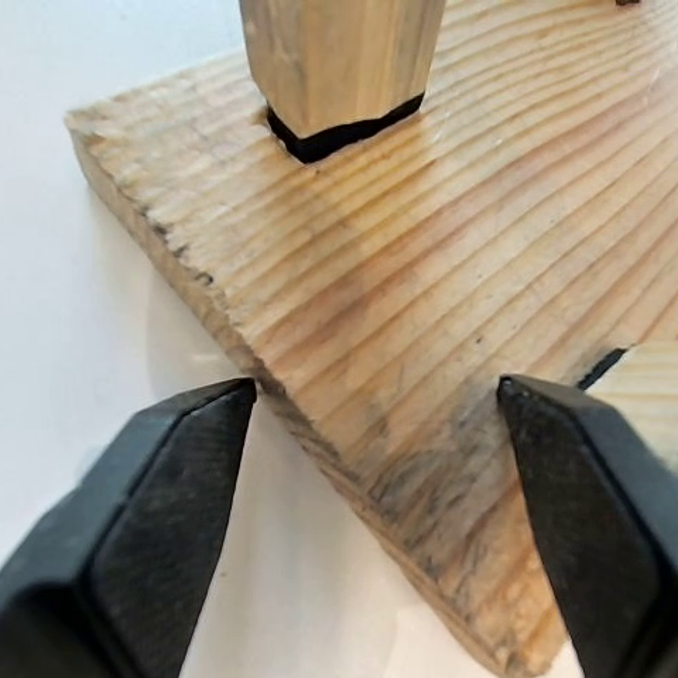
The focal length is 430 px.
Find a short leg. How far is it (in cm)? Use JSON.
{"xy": [345, 55], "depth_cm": 8.7}
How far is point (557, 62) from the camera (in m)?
0.148
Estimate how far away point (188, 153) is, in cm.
9.6
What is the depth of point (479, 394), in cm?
10.0
